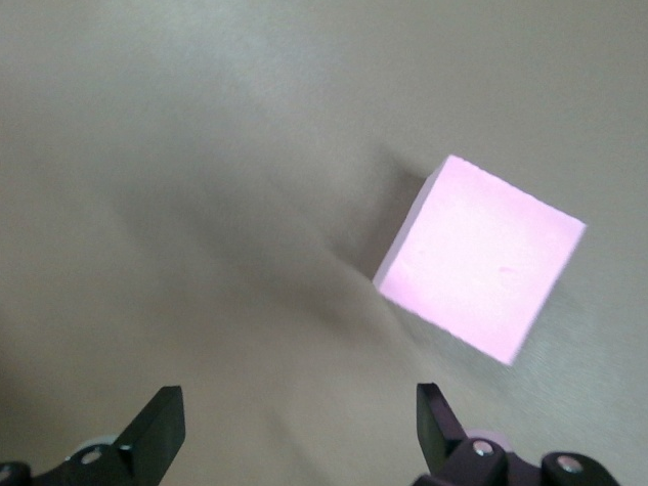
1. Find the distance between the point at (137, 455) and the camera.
11.3 cm.
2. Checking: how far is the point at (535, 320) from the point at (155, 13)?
27.3 cm.
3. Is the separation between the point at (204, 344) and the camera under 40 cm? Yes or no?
Yes.
